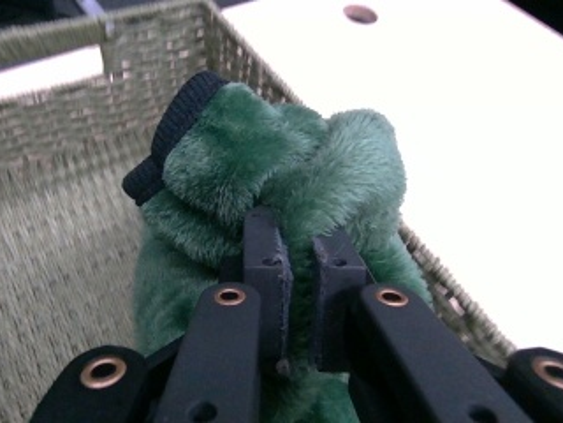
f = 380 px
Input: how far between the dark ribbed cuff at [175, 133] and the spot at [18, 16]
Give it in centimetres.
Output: 169.2
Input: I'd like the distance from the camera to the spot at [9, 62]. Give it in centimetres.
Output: 24.2
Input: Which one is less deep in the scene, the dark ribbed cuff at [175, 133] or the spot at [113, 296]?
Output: dark ribbed cuff at [175, 133]
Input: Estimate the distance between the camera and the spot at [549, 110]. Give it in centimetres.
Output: 48.6
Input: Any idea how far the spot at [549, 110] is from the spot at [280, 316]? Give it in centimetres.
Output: 53.9
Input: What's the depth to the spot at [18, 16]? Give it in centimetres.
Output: 135.1
